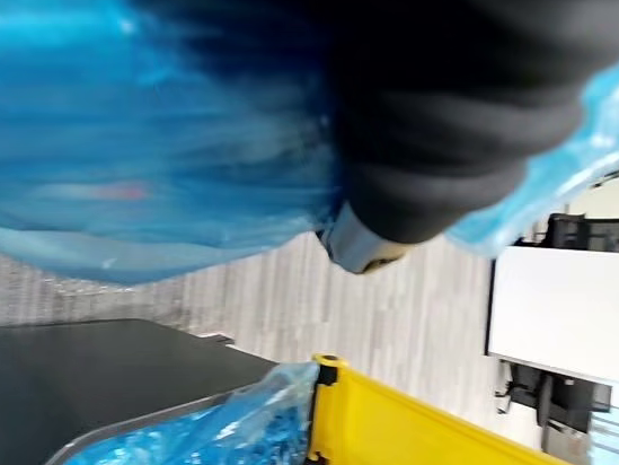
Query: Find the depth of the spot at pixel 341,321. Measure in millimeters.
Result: 1042 mm
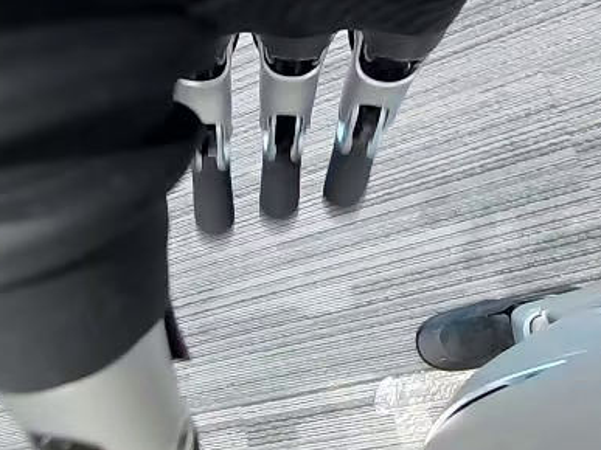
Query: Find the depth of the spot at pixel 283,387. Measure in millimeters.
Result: 596 mm
